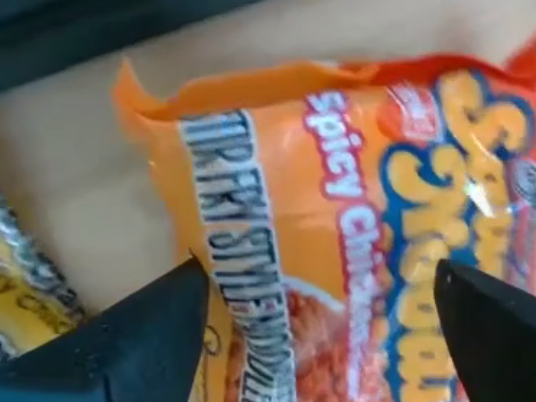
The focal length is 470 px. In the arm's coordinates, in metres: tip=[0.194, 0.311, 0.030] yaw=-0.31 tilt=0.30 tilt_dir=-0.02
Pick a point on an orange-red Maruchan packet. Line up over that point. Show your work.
Orange-red Maruchan packet: pixel (389, 219)
Spot straight below the gripper: (320, 275)
Error right in the picture ≈ 0.016 m
Error up in the picture ≈ 0.013 m
Picture right, in the arm's axes = (cos(yaw), sin(yaw)) = (cos(-0.31), sin(-0.31)) = (0.952, -0.305)
Picture up, in the arm's axes = (-sin(yaw), cos(yaw)) = (0.305, 0.952)
Move = error right × picture right + error up × picture up = 0.016 × (0.952, -0.305) + 0.013 × (0.305, 0.952) = (0.019, 0.007) m
Goal = tip + move = (0.194, 0.311) + (0.019, 0.007) = (0.213, 0.318) m
Distance to move = √(0.019² + 0.007²) = 0.02025 m
Lined up already (within 0.02 m)? 0.02025 ≥ 0.02, so no
